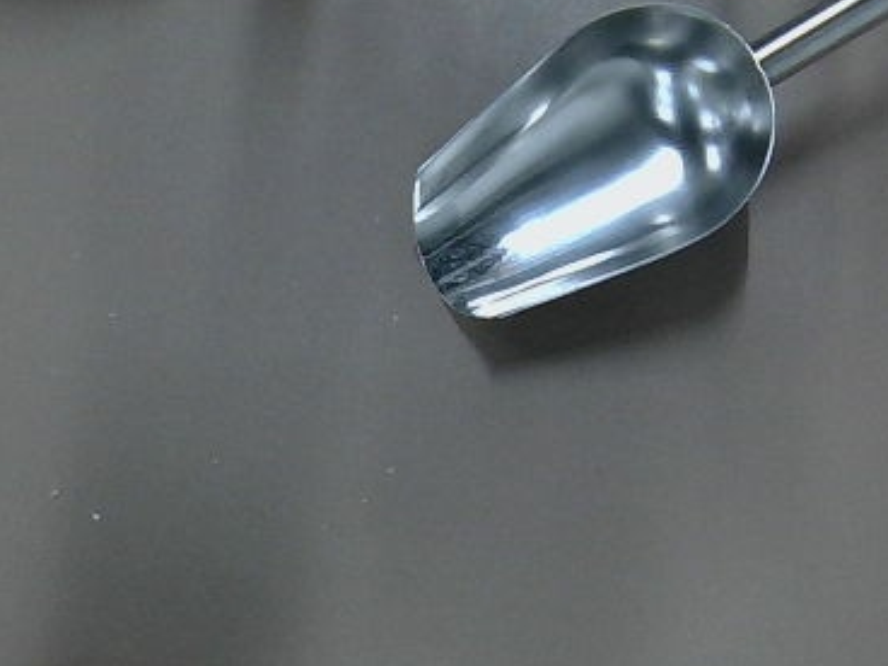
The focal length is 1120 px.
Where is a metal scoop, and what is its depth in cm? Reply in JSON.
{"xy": [631, 141], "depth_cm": 44.5}
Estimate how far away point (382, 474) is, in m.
0.45
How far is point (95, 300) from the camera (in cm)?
45.6
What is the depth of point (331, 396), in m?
0.45
